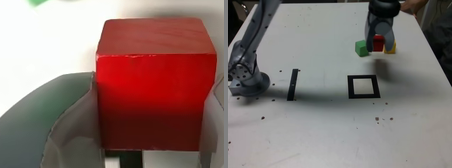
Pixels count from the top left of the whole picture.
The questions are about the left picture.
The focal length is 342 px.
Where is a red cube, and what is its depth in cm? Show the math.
Location: (155, 84)
Endpoints: (96, 87), (214, 84)
Span in pixels = sqrt((214 - 96)^2 + (87 - 84)^2) = 118 px
Physical span ≈ 3.8 cm
Distance from the camera = focal length * physical span / span in pixels = 342 * 3.8 / 118 = 11.0 cm
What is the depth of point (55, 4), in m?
0.198
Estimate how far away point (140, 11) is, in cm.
19.5
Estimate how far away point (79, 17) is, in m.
0.200
